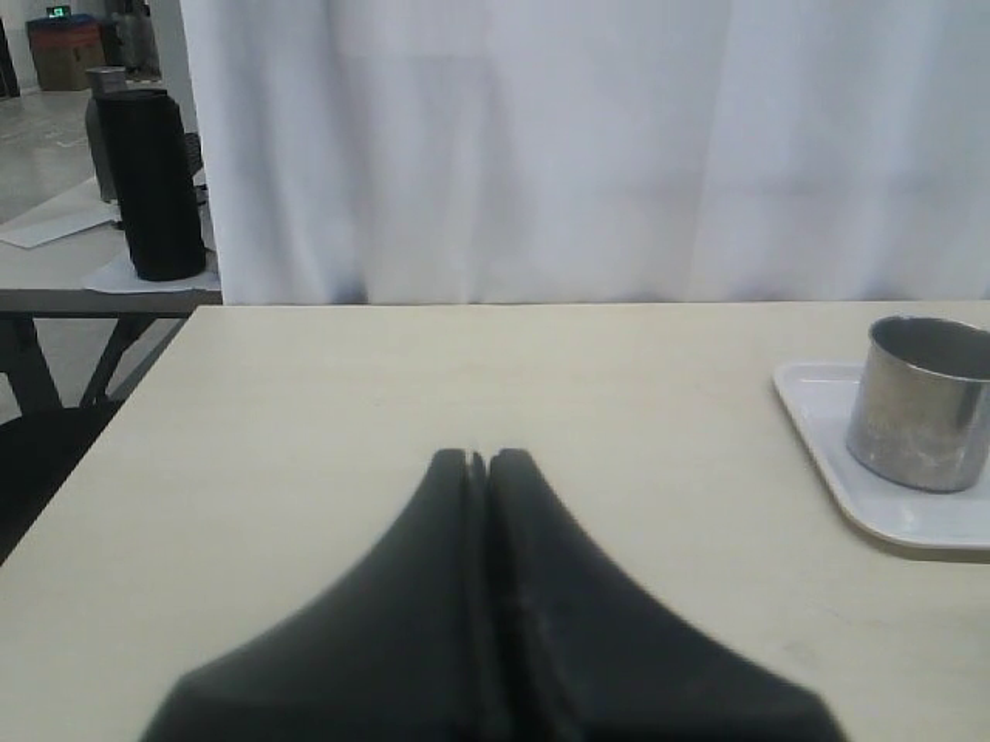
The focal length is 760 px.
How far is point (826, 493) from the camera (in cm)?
45.4
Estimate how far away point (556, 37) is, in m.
0.588
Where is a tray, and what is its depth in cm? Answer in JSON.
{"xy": [867, 512], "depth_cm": 43.9}
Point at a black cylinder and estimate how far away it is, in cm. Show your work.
Pixel: (149, 184)
Edges: (132, 88), (174, 278)
Apparent span = sqrt((174 - 132)**2 + (278 - 88)**2) = 195 px
Physical span ~ 18.4 cm
Distance = focal length * physical span / apparent span = 760 * 18.4 / 195 = 71.7 cm
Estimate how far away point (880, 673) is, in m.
0.340
